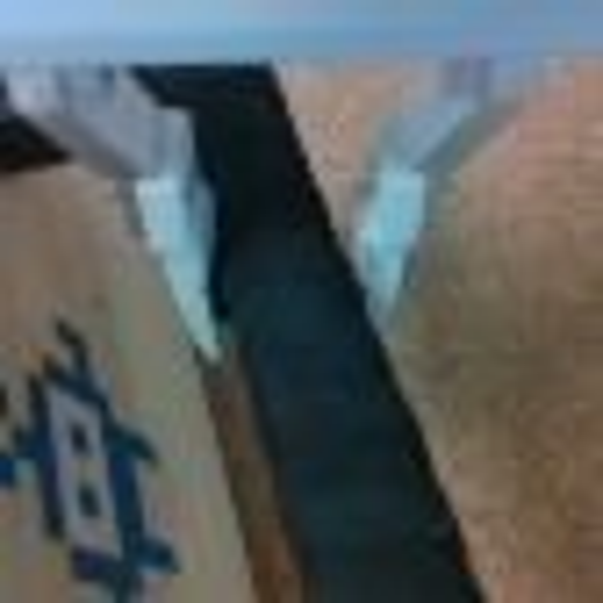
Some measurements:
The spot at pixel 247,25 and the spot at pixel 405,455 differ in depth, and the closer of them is the spot at pixel 247,25.
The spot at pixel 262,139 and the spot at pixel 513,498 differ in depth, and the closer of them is the spot at pixel 262,139.
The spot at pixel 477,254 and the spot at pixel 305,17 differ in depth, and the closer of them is the spot at pixel 305,17.
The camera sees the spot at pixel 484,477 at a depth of 0.275 metres.
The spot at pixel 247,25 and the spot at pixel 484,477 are 0.225 metres apart.
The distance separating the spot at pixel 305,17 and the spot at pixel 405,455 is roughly 0.085 metres.
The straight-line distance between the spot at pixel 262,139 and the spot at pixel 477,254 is 0.158 metres.
